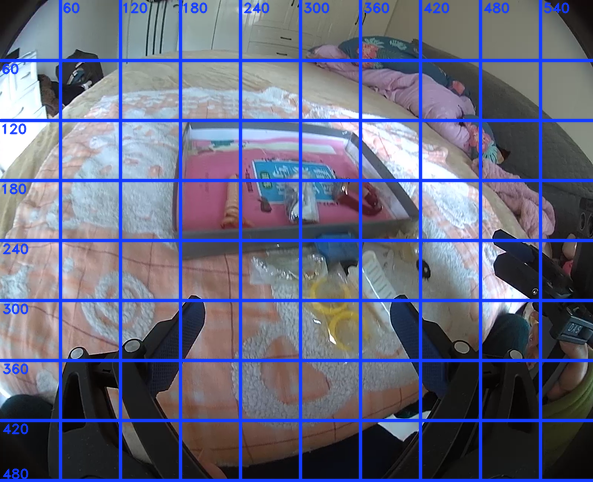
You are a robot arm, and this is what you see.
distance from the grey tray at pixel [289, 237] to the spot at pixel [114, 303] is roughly 7.0 inches
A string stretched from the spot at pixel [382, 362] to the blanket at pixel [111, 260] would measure 10.8 inches.
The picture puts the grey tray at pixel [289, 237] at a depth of 8.7 inches.
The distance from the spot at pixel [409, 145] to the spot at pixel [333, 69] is 45.6 inches.
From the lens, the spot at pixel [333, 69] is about 49.0 inches away.
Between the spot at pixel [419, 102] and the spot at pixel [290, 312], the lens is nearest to the spot at pixel [290, 312].
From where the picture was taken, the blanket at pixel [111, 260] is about 6.5 inches away.
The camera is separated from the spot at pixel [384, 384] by 6.7 inches.
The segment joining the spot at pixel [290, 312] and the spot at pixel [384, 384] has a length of 4.6 inches.
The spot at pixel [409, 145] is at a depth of 20.7 inches.
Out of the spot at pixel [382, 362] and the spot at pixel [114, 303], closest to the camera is the spot at pixel [114, 303].
